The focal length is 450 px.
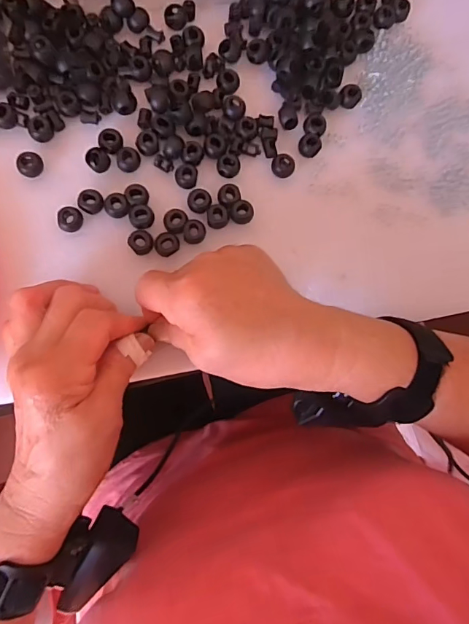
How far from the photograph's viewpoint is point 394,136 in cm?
35.7

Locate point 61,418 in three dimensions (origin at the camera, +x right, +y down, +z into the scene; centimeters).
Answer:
(-9.4, 5.8, 24.3)

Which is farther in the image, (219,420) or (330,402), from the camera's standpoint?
(219,420)

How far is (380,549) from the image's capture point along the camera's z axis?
0.784 feet

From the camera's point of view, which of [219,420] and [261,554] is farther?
[219,420]

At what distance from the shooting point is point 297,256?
0.345 m

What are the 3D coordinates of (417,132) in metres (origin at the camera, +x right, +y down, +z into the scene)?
(0.148, -0.145, 0.360)

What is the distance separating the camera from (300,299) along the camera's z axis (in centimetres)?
26.6

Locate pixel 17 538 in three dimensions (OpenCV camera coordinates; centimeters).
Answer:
(-12.4, 12.9, 25.5)

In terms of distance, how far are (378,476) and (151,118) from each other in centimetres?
30.1

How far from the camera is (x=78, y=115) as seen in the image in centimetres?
33.2

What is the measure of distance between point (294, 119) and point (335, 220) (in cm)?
8.3

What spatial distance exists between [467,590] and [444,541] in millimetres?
28

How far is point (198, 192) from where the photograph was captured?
327 millimetres

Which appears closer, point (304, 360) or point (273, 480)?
point (304, 360)

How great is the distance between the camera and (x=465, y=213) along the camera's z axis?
358 mm

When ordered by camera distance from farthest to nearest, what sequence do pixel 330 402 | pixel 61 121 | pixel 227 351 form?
pixel 61 121 > pixel 330 402 > pixel 227 351

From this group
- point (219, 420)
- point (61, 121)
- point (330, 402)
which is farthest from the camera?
point (219, 420)

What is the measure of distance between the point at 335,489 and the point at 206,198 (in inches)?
8.68

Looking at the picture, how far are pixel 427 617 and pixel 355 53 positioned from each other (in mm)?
379

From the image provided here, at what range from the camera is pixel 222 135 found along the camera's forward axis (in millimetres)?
339

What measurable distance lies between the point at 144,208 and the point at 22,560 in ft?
0.764

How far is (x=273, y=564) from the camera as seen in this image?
0.832 ft
